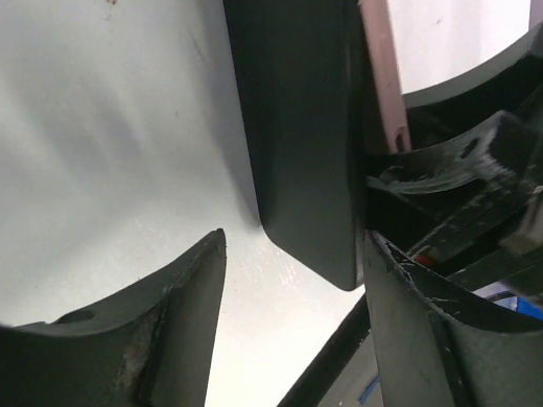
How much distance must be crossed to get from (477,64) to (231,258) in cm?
33.6

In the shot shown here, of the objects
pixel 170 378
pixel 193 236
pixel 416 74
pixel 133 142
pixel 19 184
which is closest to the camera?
pixel 170 378

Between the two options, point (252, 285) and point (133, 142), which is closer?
point (133, 142)

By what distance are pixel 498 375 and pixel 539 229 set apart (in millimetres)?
64

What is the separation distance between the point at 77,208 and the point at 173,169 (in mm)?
40

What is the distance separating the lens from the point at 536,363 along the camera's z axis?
4.5 centimetres

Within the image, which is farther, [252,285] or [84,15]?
[252,285]

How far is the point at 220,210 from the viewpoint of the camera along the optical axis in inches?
7.58

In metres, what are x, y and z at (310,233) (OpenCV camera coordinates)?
(0.017, 0.012, 0.178)

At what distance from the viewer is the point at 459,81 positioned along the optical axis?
0.150 meters

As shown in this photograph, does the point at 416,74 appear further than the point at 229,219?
Yes

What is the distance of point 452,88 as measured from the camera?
0.495 feet

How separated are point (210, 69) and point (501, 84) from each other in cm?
11.2

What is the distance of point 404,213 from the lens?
0.144 m

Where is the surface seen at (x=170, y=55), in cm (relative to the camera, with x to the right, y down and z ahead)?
(-3.9, -5.7, 15.5)

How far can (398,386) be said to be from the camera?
9.7cm

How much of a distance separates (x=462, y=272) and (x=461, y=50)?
0.291m

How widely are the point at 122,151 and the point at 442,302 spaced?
0.394ft

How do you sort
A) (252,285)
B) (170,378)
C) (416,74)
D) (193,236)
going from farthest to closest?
(416,74)
(252,285)
(193,236)
(170,378)

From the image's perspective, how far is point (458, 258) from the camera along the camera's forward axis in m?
0.136

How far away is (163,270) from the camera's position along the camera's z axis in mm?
107

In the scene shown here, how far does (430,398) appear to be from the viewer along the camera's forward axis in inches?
2.89

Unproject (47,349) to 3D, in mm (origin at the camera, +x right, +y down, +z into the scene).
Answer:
(-25, 16, 48)
